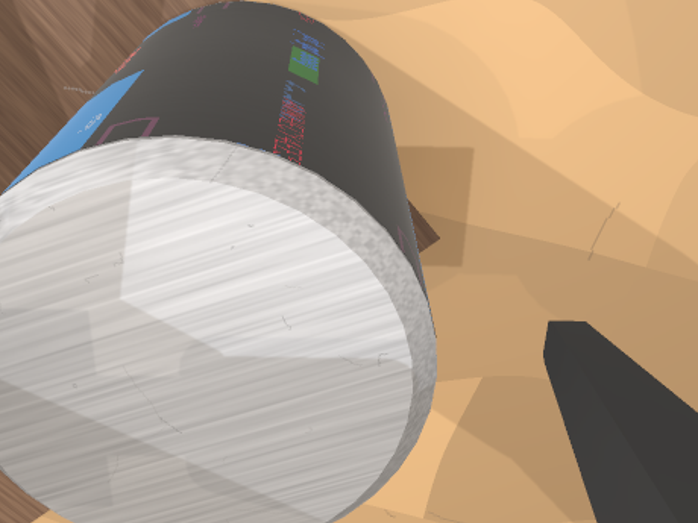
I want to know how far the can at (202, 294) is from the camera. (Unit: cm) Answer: 11.4
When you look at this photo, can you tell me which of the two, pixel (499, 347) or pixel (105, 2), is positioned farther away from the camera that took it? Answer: pixel (499, 347)
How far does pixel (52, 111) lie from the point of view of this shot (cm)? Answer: 21.4
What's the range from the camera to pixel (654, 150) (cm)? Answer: 22.3
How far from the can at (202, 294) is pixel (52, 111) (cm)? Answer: 12.3
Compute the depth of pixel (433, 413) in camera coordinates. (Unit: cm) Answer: 26.1
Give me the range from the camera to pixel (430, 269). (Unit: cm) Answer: 23.8
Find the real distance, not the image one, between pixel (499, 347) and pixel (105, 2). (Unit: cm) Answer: 14.6
